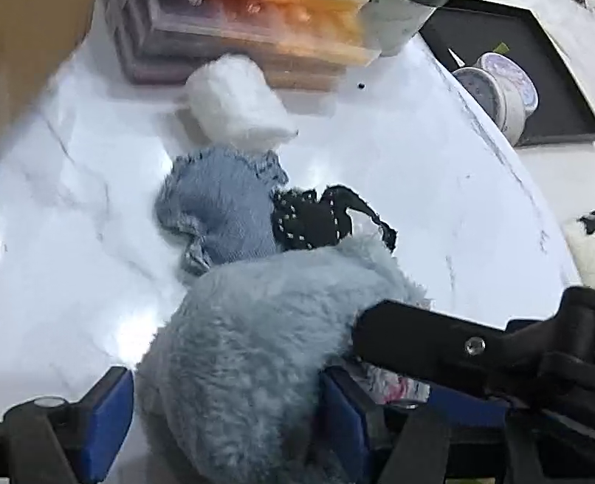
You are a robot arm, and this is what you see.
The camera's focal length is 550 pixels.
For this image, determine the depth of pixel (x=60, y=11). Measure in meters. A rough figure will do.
0.18
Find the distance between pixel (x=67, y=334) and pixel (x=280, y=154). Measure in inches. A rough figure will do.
6
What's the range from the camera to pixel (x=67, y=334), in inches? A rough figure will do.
7
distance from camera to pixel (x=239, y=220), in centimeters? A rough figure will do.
22
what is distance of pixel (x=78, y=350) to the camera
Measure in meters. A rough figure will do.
0.18
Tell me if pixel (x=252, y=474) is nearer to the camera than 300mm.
yes
